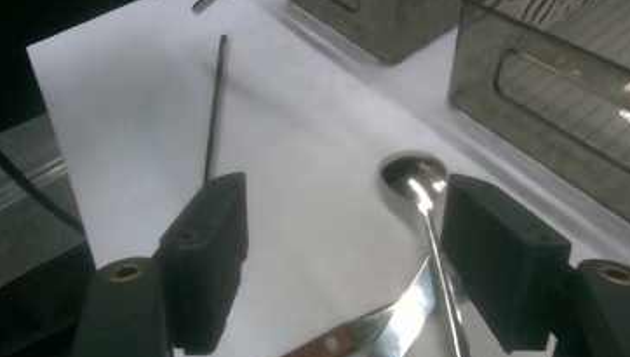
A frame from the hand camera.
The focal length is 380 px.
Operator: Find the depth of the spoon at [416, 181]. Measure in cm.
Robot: 22.0 cm
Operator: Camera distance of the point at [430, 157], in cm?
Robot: 22.8 cm
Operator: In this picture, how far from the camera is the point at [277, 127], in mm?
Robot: 268 mm
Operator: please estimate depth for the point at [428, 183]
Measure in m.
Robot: 0.218 m
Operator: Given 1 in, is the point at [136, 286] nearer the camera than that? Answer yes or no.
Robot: no
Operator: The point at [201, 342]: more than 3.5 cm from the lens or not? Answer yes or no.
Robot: yes
